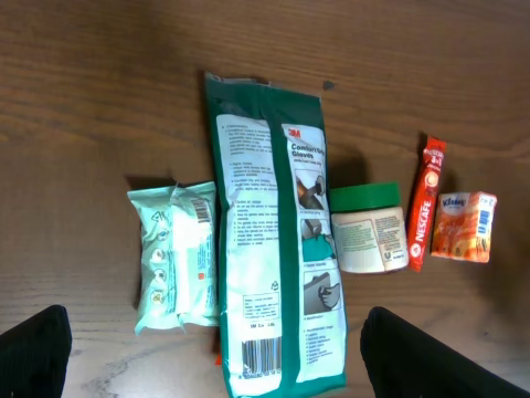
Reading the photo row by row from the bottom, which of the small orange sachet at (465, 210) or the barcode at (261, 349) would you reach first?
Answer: The barcode
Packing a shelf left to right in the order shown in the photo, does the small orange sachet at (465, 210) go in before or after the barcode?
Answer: After
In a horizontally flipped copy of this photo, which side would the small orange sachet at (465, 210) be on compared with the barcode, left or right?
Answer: Left
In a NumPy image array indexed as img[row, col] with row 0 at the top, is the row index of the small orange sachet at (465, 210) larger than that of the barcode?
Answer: No
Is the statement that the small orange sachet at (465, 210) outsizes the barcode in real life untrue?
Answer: No
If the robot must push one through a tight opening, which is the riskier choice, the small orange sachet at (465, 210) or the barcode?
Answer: The small orange sachet
